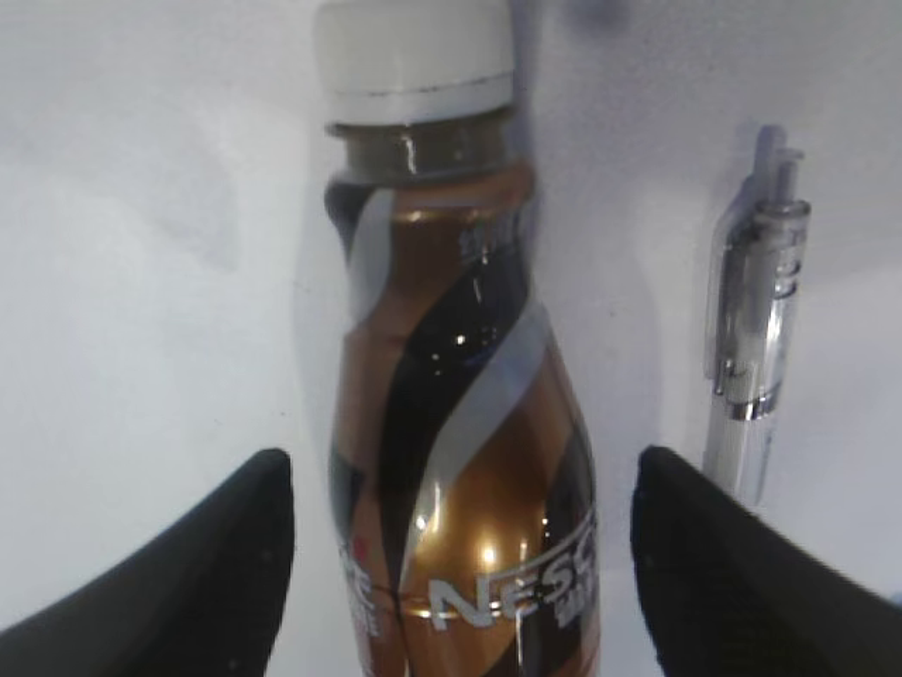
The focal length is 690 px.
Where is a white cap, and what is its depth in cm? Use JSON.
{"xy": [402, 62], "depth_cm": 10.5}
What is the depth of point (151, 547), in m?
0.086
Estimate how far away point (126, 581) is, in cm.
7.8
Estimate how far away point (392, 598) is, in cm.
13.2
